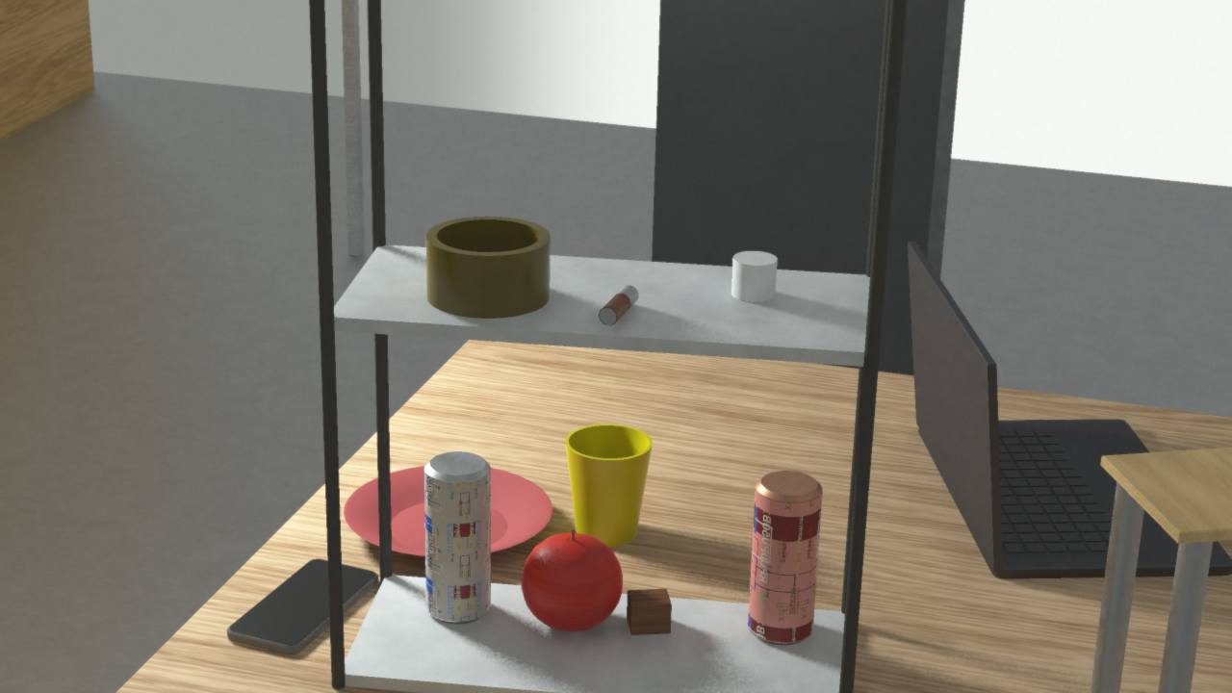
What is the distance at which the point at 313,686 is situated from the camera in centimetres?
156.4

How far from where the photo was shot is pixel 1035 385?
432.2 cm

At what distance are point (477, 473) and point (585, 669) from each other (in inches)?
6.94

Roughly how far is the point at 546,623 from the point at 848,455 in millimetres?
484

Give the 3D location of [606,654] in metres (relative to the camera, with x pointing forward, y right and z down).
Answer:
(1.598, -0.007, 0.245)

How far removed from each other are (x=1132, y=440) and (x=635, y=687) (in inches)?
27.47

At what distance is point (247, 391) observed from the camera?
4191 millimetres

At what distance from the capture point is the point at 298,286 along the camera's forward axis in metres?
4.786

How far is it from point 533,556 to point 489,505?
0.054 meters

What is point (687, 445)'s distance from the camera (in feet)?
6.565

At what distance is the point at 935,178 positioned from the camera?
3.260 meters

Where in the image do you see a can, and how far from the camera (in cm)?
(784,557), 158.5 cm

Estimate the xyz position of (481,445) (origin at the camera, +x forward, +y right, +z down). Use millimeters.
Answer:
(1989, -133, 98)

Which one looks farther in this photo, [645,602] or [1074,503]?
[1074,503]

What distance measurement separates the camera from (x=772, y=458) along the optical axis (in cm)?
197.6

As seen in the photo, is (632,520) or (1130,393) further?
(1130,393)

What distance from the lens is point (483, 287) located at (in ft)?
4.748
